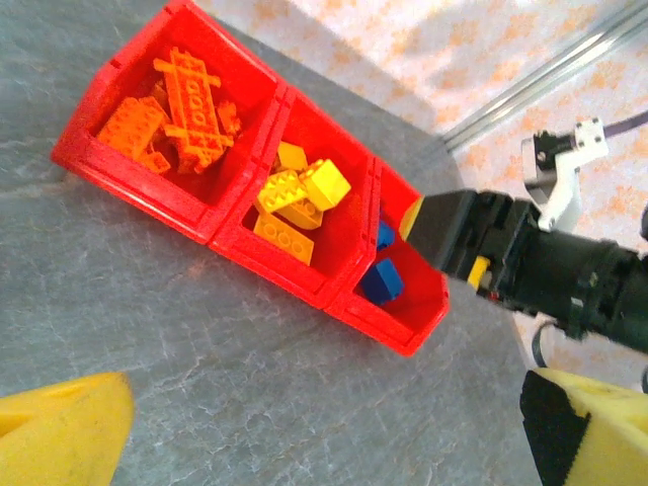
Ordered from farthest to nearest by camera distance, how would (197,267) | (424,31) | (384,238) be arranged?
(424,31) > (384,238) > (197,267)

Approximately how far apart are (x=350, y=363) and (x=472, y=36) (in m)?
0.556

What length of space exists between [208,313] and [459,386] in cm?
34.5

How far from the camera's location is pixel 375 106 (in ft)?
2.247

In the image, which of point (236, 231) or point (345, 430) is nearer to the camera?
point (236, 231)

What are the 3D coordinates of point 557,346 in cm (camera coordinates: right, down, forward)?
(39.9, 17.2, 66.0)

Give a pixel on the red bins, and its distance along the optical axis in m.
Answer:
(133, 193), 0.283 m

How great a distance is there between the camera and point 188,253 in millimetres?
330

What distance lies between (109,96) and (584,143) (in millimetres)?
321

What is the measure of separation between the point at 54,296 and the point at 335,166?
0.962 ft

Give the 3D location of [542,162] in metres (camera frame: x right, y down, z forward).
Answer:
(0.153, -0.056, 0.271)

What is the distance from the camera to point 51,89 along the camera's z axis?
0.311 meters

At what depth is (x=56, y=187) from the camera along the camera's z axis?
0.928ft

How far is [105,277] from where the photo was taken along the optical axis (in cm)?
27.9

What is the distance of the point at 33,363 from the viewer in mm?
233

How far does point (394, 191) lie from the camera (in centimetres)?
46.0

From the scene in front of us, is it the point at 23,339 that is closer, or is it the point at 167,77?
the point at 23,339

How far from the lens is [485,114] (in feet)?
2.610
